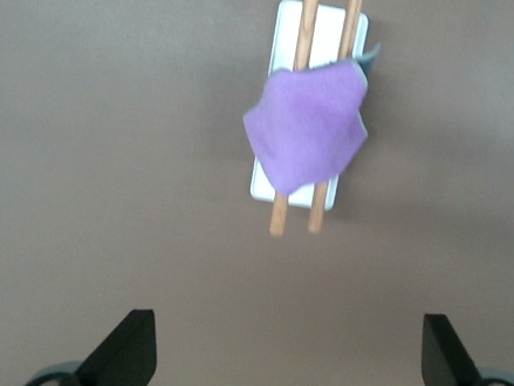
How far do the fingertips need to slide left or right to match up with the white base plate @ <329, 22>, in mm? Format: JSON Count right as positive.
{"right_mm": 22}

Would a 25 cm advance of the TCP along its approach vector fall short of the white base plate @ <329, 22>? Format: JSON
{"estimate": true}

